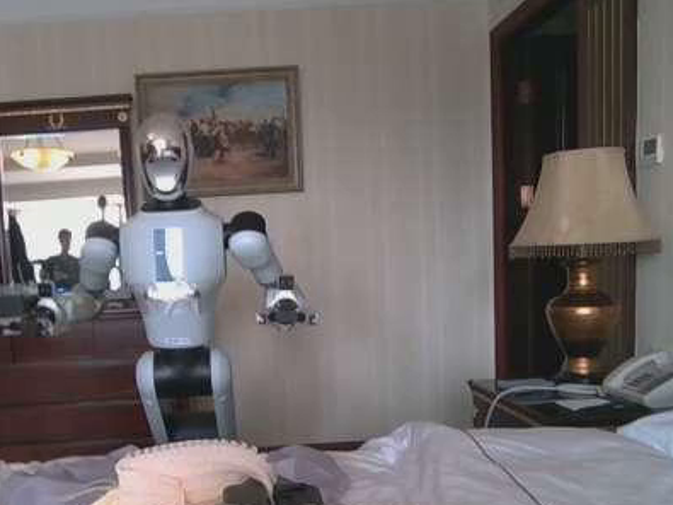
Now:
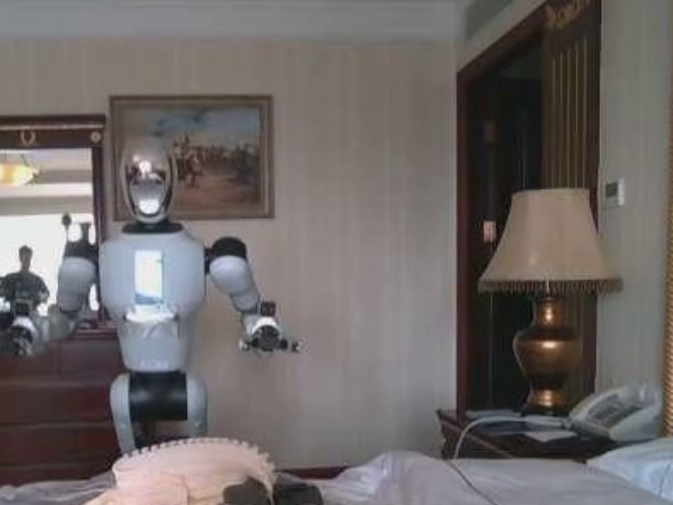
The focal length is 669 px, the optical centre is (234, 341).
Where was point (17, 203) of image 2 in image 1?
[55, 187]
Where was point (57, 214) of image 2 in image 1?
[92, 196]
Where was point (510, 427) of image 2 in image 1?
[541, 396]
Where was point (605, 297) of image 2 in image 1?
[644, 260]
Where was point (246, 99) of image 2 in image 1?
[272, 71]
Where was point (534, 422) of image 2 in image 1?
[567, 390]
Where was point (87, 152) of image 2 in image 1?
[115, 133]
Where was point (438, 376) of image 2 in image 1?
[475, 345]
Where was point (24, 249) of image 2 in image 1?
[64, 233]
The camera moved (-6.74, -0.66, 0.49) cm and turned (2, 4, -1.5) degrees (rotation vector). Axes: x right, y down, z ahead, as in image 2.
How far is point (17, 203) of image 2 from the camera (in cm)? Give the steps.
Same point in image 1: (55, 187)
Lens distortion: small
Without the rotation = (55, 187) rotated by (-2, -4, 1.5) degrees = (9, 203)
Disparity in x = 9 − 17 = -8 px, too small to triangulate
Depth by eye ≈ 326.2 cm
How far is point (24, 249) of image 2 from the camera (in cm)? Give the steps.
Same point in image 1: (64, 233)
Lens distortion: small
Without the rotation = (64, 233) rotated by (-2, -4, 1.5) degrees = (17, 250)
Disparity in x = 17 − 24 = -7 px, too small to triangulate
Depth by eye ≈ 328.1 cm
